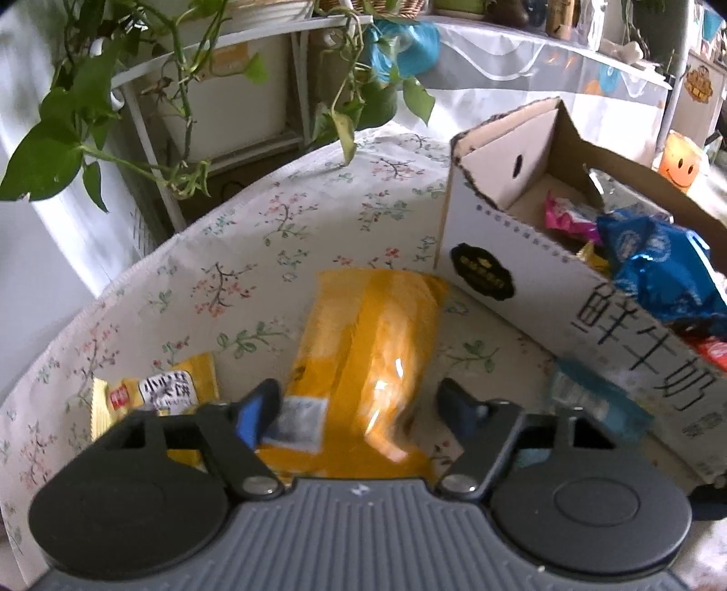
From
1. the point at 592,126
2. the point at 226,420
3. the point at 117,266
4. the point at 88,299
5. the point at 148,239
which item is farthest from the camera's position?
the point at 592,126

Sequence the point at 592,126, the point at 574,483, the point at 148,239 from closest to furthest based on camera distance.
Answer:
1. the point at 574,483
2. the point at 148,239
3. the point at 592,126

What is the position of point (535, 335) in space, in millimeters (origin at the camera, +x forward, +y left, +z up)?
(169, -97, -17)

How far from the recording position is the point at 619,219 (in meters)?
0.153

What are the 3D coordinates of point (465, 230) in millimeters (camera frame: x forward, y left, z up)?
(165, -55, 38)

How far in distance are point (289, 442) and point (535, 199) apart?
25.2cm

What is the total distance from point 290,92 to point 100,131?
31.7 cm

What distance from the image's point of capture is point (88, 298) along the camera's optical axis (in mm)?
216

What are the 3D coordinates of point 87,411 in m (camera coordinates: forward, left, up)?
(0.161, 0.180, -0.070)

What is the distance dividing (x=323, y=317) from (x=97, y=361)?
0.600 ft

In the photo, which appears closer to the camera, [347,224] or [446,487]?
[446,487]

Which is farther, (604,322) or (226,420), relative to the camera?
(604,322)

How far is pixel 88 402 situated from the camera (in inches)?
6.53

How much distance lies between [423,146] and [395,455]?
337 mm

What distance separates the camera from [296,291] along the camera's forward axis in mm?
215

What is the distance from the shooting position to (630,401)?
12.8 cm

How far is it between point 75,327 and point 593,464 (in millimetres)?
327

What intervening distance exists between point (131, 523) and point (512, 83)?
0.613m

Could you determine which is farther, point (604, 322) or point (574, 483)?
point (604, 322)

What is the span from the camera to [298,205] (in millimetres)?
283

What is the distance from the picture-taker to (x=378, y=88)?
288 mm

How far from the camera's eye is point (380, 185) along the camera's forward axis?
293 mm

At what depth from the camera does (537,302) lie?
6.08 inches
